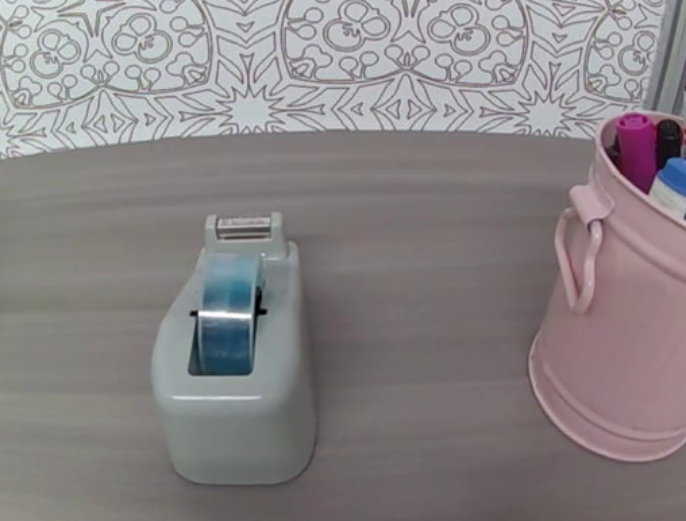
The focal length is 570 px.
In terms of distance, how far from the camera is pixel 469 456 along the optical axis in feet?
0.672

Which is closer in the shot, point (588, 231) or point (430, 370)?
point (588, 231)

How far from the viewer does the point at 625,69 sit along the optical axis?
43.3 cm

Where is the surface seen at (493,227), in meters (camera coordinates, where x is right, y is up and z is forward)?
(0.084, 0.019, 0.315)

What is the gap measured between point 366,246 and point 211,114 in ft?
0.711

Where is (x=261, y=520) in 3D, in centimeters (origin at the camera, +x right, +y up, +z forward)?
(-3.0, -9.2, 18.6)

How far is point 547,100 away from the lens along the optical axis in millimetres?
452

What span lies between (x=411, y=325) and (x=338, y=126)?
210 mm

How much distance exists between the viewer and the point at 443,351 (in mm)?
245

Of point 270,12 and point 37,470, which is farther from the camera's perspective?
point 270,12

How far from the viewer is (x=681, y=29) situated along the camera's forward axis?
1.277 ft

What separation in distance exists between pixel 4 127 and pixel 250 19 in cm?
23.8

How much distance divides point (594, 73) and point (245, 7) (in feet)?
0.965

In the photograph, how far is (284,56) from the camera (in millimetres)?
421

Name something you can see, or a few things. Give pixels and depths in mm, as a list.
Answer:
- pink cup (642,332): 180 mm
- grey tape dispenser (231,359): 190 mm

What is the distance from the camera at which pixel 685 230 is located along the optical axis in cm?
15.2

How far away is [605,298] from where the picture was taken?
0.615 ft
